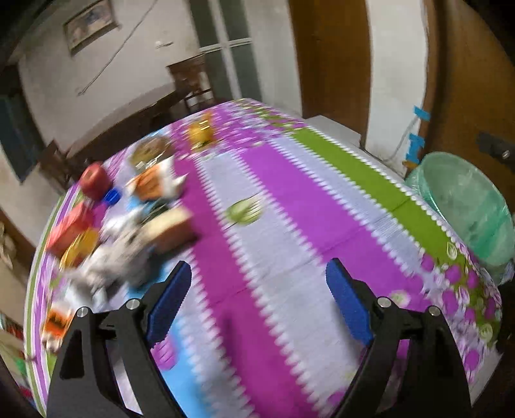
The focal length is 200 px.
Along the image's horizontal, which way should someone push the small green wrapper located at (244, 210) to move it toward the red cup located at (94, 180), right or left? left
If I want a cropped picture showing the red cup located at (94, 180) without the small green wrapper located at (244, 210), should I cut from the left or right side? right
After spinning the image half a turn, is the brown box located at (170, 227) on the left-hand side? no
